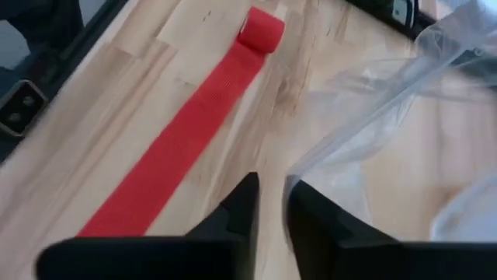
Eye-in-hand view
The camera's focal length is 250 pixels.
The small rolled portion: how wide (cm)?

around 5.0 cm

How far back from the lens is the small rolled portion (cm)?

around 32.6 cm

